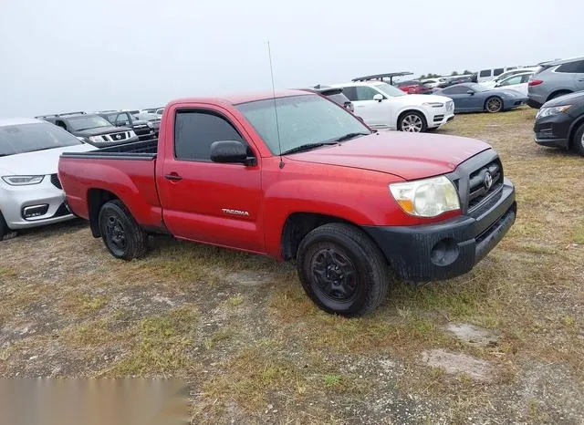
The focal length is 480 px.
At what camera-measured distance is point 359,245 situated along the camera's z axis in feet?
10.8

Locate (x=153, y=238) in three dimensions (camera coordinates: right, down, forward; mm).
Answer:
(-1753, 330, 6074)

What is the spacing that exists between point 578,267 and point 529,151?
18.5 ft

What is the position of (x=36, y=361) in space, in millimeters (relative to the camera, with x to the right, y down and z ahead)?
(-1888, 1101, 3533)

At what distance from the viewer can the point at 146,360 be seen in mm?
3322

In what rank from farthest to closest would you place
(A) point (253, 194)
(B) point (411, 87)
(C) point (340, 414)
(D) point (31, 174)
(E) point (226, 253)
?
(B) point (411, 87) → (D) point (31, 174) → (E) point (226, 253) → (A) point (253, 194) → (C) point (340, 414)

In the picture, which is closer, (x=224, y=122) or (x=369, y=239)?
(x=369, y=239)

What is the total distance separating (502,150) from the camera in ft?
31.5

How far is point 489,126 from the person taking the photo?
13.6m

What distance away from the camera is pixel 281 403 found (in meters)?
2.77

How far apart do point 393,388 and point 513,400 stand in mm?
643

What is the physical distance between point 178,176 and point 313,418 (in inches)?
98.9

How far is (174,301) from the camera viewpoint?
13.9ft

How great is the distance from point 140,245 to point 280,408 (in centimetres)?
307

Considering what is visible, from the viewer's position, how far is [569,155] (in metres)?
8.17

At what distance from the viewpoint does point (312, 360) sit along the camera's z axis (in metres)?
3.14

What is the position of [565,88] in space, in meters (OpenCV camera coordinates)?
(7.24, -3.30, 12.68)

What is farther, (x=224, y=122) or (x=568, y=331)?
(x=224, y=122)

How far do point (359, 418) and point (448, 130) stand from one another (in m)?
12.2

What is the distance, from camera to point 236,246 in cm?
416

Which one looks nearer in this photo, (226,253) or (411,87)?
(226,253)

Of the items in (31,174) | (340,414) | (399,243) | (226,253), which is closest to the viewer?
(340,414)

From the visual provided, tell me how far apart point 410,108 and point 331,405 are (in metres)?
11.2
